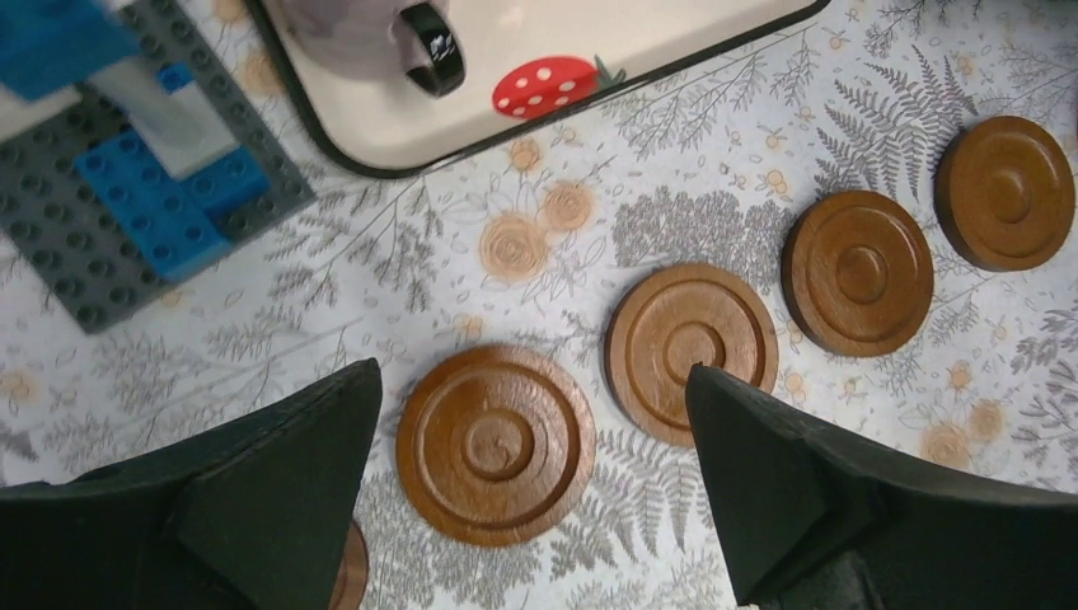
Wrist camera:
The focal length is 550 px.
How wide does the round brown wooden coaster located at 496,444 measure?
Looks like 108 mm.

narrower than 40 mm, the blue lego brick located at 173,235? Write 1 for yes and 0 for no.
1

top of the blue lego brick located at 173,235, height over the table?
Its top is 33 mm up.

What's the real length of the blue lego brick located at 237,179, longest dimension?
I'd put the blue lego brick located at 237,179 at 33 mm.

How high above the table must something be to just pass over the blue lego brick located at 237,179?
It reaches 33 mm.

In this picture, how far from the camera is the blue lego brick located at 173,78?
253 mm from the camera.

